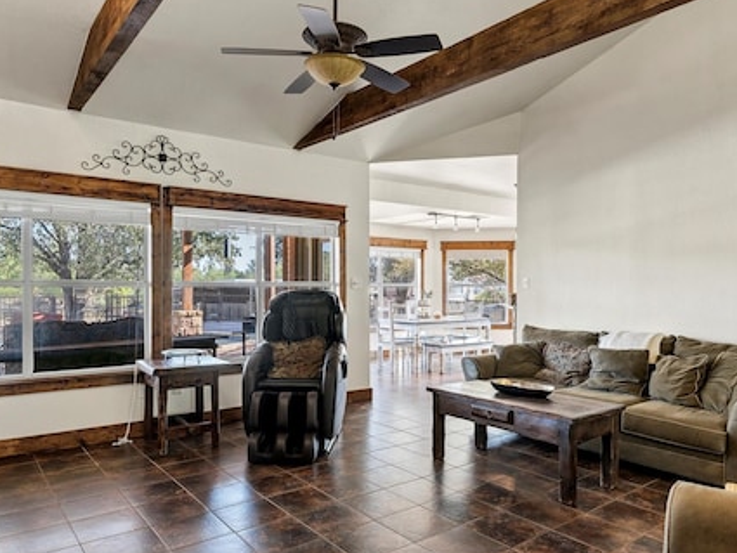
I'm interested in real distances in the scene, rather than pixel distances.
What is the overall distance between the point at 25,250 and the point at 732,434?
5065 millimetres

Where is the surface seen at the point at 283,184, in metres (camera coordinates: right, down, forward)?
(-0.84, -0.91, 5.55)

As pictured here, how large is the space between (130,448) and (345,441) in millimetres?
1682

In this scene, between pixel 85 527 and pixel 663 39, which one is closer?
pixel 85 527

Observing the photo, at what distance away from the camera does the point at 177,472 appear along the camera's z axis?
375cm

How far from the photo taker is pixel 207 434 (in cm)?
473

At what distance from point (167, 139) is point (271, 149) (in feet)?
3.30

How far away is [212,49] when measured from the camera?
154 inches

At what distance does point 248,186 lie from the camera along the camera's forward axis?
5316mm

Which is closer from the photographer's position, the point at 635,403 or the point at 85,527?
the point at 85,527

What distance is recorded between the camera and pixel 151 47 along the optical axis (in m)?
3.78

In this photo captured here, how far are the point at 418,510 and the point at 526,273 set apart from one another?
352 centimetres

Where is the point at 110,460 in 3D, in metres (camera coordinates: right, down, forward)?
(-1.87, 1.34, 4.01)

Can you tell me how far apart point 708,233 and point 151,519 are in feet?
14.6

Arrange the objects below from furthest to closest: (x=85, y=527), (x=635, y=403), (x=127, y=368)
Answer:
(x=127, y=368) > (x=635, y=403) > (x=85, y=527)

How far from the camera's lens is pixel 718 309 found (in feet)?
14.0

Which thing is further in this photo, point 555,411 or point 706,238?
point 706,238

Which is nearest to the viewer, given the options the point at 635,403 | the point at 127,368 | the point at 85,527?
the point at 85,527

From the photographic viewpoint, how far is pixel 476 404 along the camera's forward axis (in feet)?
12.0

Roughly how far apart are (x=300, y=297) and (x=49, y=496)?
2252mm

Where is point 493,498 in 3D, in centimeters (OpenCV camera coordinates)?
(75, 133, 326)

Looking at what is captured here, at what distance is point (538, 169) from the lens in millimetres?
5883

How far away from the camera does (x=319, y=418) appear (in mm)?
3939
